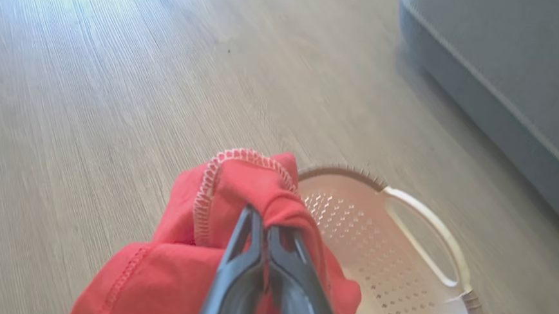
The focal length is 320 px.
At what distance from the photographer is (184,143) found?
20.19 inches

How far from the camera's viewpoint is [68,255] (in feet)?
1.339

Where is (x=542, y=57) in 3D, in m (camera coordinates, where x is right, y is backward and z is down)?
(0.316, -0.378, -0.120)

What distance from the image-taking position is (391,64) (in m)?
0.652

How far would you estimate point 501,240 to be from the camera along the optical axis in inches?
18.57

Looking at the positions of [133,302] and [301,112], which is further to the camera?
[301,112]

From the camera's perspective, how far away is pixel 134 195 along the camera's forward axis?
460 mm

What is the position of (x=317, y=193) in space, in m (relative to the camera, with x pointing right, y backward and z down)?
(0.041, -0.349, 0.041)

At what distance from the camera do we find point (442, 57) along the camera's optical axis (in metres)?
0.501

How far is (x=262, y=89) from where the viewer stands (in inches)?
23.07

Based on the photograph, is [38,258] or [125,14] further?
[125,14]

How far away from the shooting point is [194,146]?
51.2cm

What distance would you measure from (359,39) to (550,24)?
0.365 meters

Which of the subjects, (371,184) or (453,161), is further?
(453,161)

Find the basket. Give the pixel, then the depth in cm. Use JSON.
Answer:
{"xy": [427, 311], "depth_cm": 30.7}

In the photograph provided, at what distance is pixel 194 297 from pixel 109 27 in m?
0.696

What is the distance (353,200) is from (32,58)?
0.636 m

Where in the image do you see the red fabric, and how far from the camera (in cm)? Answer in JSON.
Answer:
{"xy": [156, 298], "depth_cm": 10.0}

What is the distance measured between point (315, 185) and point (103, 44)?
533 millimetres
